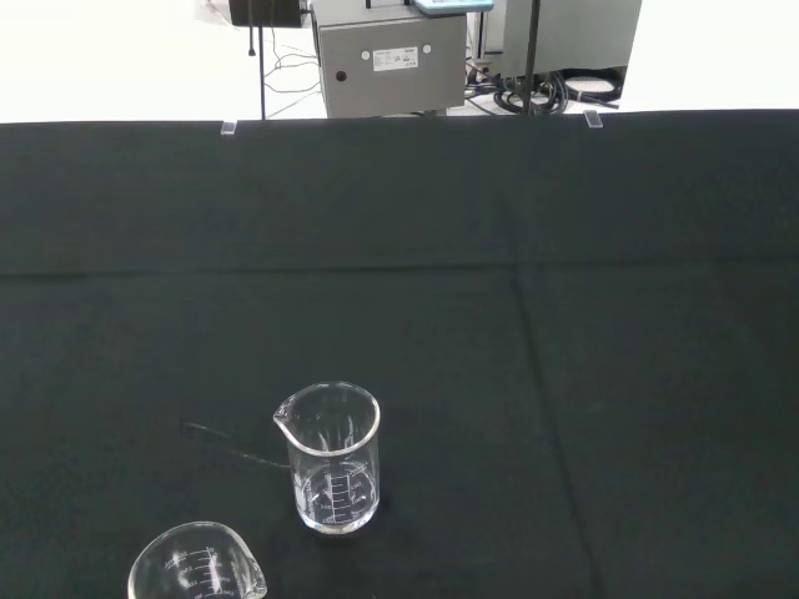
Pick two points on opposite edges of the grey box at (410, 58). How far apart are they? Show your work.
Real span ≈ 37.3 cm
Edge pixels: (320, 58), (463, 58)
Span in the image = 463 - 320 = 143 px
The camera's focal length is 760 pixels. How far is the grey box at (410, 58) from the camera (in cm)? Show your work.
Depth = focal length * real span / span in the image = 760 * 37.3 / 143 = 198.2 cm
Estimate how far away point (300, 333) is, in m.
0.731
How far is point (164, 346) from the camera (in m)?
0.718
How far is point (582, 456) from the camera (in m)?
0.621
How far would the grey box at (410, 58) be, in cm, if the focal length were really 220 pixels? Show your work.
Depth = focal length * real span / span in the image = 220 * 37.3 / 143 = 57.4 cm
